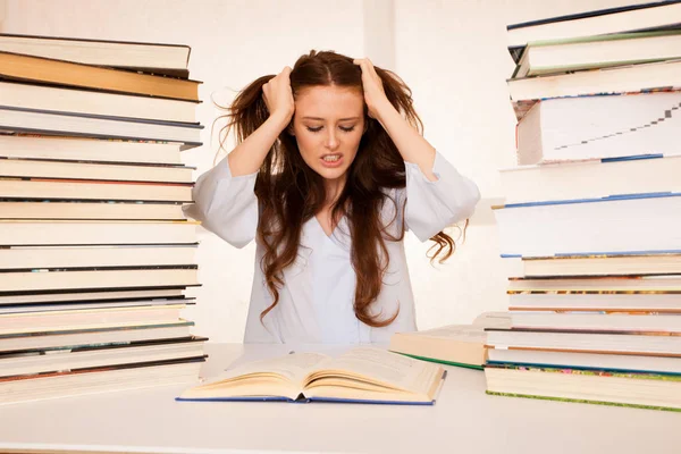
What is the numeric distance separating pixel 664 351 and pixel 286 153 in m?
1.39

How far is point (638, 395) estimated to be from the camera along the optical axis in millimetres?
795

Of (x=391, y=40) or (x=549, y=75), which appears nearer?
(x=549, y=75)

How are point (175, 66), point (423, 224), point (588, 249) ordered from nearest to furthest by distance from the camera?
1. point (588, 249)
2. point (175, 66)
3. point (423, 224)

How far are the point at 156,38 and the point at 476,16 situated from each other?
1.96 metres

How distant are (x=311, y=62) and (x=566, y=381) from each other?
4.05 ft

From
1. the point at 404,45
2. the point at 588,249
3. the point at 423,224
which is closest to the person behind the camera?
the point at 588,249

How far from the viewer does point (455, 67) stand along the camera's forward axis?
159 inches

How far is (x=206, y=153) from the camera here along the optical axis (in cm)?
427

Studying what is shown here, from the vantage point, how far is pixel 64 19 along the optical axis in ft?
14.0

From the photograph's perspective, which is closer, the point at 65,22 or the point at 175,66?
the point at 175,66

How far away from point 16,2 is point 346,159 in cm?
354

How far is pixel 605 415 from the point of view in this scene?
30.0 inches

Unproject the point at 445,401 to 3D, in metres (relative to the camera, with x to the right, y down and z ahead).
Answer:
(0.13, 0.22, 0.84)

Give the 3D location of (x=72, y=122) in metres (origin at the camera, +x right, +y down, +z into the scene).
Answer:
(-0.37, -0.15, 0.94)

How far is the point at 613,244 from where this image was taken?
31.8 inches

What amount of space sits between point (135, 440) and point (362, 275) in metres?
1.24

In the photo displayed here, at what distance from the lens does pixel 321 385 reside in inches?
32.8

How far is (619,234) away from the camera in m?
0.81

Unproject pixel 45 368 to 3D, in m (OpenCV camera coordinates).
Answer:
(-0.40, 0.19, 0.92)

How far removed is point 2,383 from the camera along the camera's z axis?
34.9 inches

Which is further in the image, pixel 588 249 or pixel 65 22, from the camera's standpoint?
pixel 65 22

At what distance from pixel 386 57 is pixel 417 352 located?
3.13 metres
